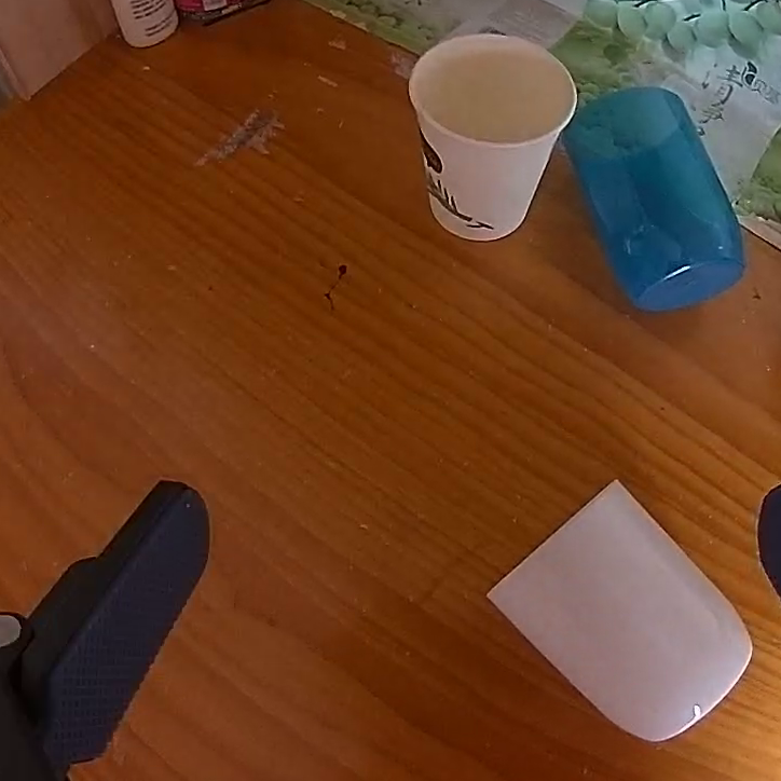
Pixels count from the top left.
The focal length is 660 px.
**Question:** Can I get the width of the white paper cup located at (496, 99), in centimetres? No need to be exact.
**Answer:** Roughly 6 cm.

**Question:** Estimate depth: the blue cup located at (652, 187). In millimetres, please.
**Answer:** Roughly 299 mm.

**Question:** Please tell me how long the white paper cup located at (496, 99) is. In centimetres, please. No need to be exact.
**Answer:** Roughly 9 cm.

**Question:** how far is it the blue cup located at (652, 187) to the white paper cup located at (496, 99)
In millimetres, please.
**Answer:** Roughly 82 mm.

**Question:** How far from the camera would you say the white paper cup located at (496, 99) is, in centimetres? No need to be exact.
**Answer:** Roughly 29 cm.

